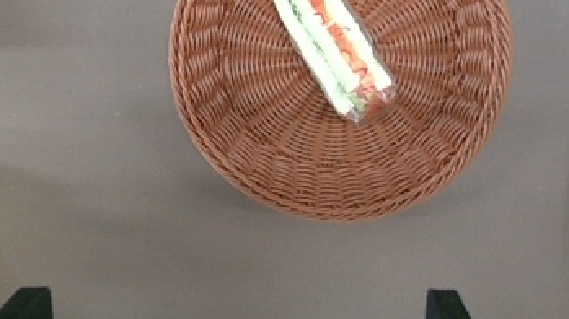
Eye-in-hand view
How much up or down, in end-effector terms, separates the jaws' aim from the sandwich?
Shift 38mm up to line up.
Euclidean distance, fingertips → the round reddish-brown basket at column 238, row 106?
Estimated at 437mm.
How far forward of the tool tip is the sandwich, along the tool axis?
The sandwich: 344mm.
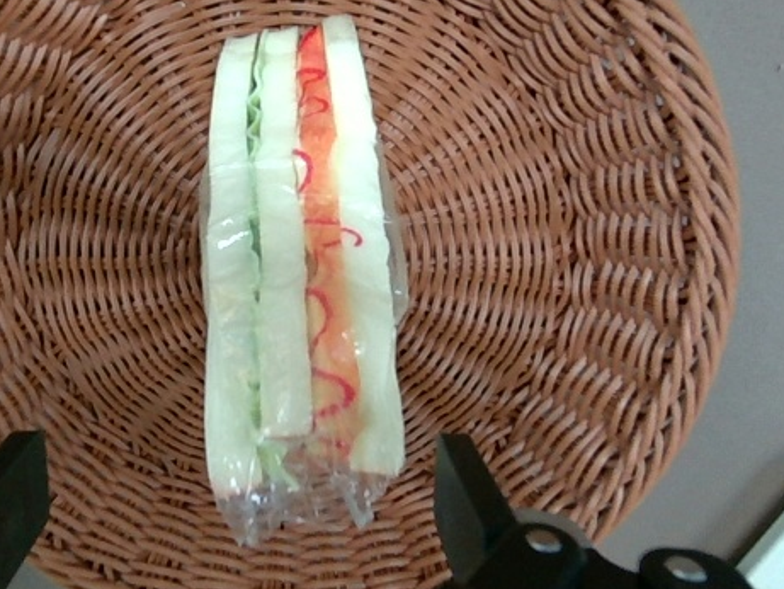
How much up or down, in end-effector terms, separates the jaws' aim from the basket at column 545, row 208?
Shift 46mm up to line up.
How far forward of the tool tip is the basket, along the tool axis?
The basket: 99mm.
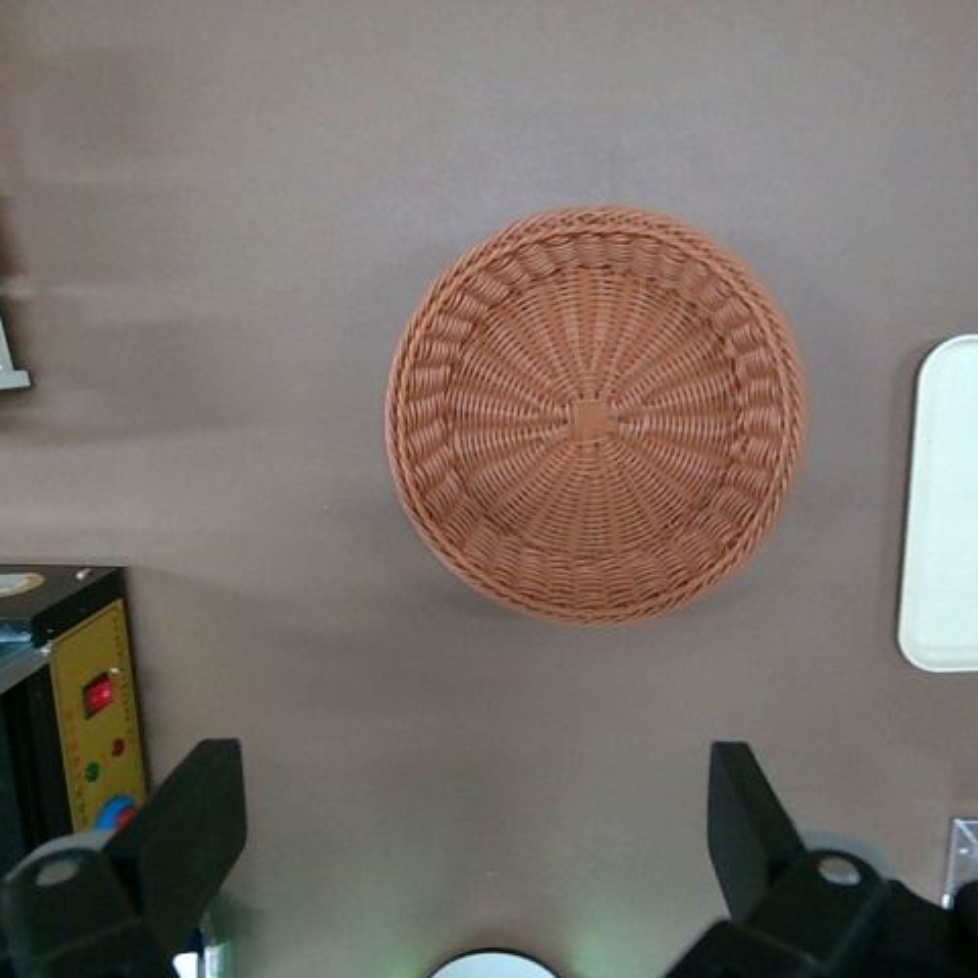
How much up or down, in end-effector terms, separates the jaws' aim from the woven basket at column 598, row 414?
Shift 44mm up to line up.
How far forward of the tool tip is the woven basket, along the tool axis?
The woven basket: 442mm.
